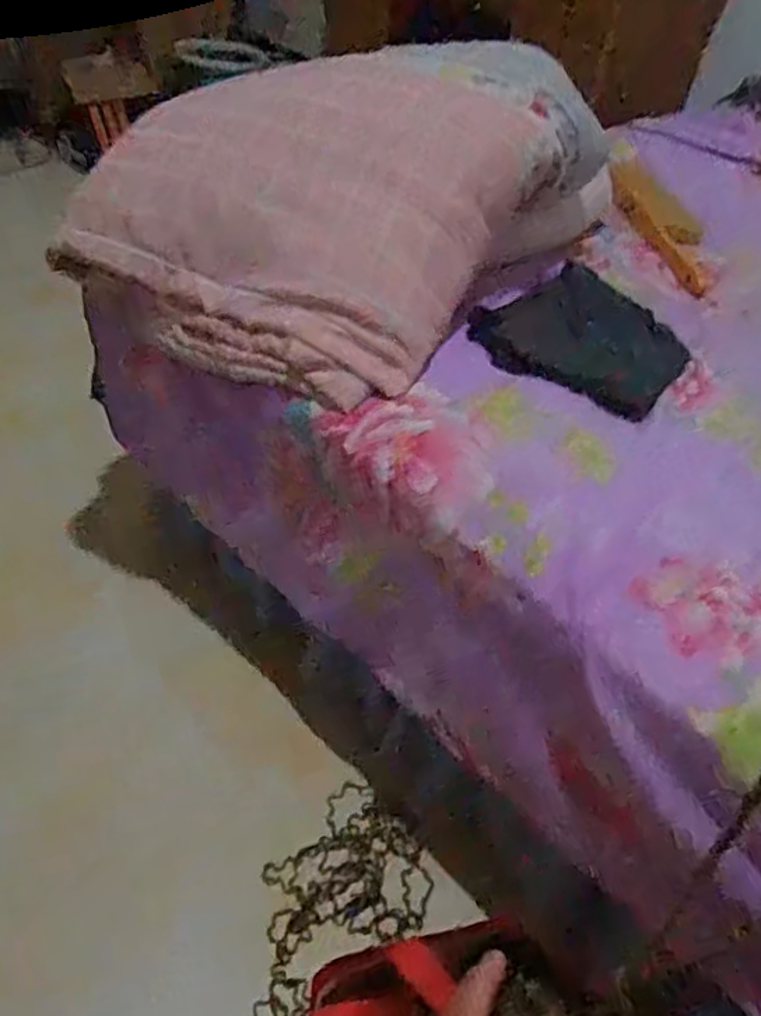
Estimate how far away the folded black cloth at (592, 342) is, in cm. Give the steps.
Opposite edges: (477, 309), (640, 422)
True size: about 21.2 cm
Size in the image = sqrt((640 - 477)^2 + (422 - 309)^2) = 198 px
Focal length: about 800 px
Depth = focal length * true size / size in the image = 800 * 21.2 / 198 = 85.7 cm
